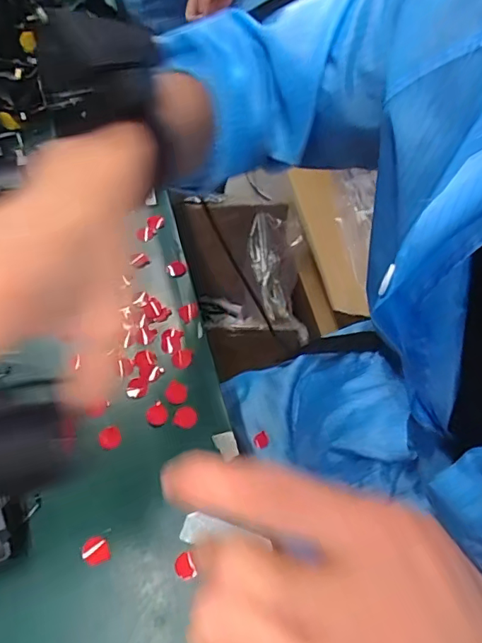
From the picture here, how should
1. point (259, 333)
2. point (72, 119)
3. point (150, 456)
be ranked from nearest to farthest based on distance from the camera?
1. point (150, 456)
2. point (72, 119)
3. point (259, 333)

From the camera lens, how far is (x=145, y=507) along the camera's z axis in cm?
34.1

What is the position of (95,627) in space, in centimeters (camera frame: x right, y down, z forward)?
(-8.8, 18.5, 30.4)

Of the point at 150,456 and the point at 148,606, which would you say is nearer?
the point at 148,606

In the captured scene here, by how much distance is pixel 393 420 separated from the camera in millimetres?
433

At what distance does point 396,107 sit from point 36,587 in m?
0.373

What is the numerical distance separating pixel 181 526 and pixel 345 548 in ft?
0.715

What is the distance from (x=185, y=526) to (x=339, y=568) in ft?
0.696

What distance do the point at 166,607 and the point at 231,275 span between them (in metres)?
0.787

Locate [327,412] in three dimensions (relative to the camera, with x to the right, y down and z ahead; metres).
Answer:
(0.082, 0.086, 0.478)

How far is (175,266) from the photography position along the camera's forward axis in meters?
0.447

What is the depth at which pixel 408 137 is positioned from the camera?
1.045 ft

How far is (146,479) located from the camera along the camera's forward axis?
13.74 inches

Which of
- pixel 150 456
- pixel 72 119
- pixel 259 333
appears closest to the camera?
pixel 150 456

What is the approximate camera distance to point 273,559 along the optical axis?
0.151 meters

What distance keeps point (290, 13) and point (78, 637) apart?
42.7cm

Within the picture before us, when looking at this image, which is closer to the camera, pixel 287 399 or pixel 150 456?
pixel 150 456

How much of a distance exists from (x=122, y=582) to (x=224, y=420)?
12.4 centimetres

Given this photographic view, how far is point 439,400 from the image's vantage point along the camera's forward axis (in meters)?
0.373

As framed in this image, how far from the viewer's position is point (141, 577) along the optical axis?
0.319 m

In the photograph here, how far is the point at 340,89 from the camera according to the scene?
13.20 inches

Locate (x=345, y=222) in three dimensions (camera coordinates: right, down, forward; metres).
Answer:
(0.160, -0.150, 0.764)

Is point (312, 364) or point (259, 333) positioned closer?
point (312, 364)
